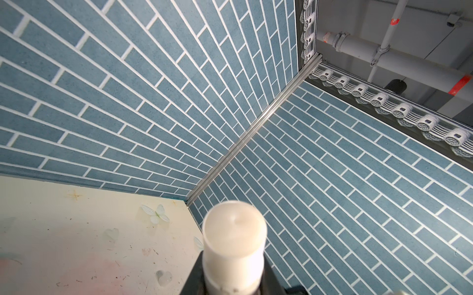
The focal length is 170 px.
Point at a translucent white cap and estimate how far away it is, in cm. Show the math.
Position in the image: (234, 225)
Edge pixels: (204, 247), (263, 247)
Span in pixels = 263 - 204 = 59 px
Actual span ≈ 2.0 cm
Depth = focal length × actual span / span in pixels = 170 × 2.0 / 59 = 5.8 cm
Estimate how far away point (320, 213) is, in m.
0.638
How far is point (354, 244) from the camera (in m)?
0.573
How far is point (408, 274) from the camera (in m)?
0.503
